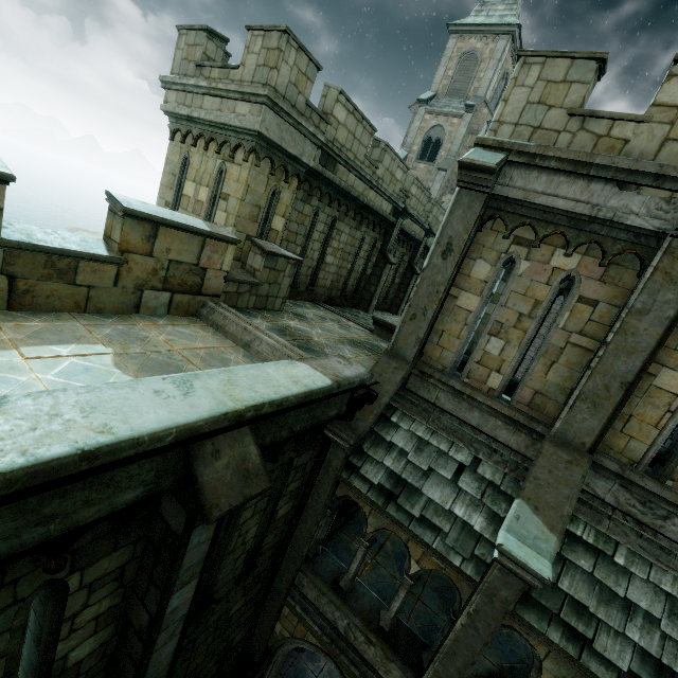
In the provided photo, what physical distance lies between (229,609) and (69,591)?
4.20 metres

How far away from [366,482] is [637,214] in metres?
6.10

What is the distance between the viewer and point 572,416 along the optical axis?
18.0ft

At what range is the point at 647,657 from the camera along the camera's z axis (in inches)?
176

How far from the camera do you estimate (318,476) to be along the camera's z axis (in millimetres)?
6656

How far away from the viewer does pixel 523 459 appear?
603 cm

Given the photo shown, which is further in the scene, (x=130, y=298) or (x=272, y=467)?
(x=130, y=298)

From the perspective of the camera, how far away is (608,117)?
203 inches

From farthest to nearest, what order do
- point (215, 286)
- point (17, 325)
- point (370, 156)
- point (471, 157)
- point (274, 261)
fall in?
point (370, 156)
point (274, 261)
point (215, 286)
point (471, 157)
point (17, 325)

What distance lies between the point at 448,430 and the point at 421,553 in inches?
86.6

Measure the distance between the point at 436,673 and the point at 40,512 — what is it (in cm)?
646

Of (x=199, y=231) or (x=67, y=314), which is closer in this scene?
(x=67, y=314)

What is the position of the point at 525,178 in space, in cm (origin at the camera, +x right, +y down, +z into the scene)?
(317, -272, 575)

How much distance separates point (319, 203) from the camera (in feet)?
34.2

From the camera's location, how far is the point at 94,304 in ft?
18.1

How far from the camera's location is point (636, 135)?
5.02m

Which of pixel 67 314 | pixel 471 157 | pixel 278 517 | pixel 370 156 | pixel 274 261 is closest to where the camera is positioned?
pixel 67 314

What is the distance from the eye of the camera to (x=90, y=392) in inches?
110

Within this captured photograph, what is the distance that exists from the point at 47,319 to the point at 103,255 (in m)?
1.21

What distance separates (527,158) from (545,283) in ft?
6.91

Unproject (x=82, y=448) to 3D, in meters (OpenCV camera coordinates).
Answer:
(-1.70, 0.72, 2.24)

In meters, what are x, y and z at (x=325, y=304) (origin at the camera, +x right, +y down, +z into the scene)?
(-0.49, -1.28, 12.55)
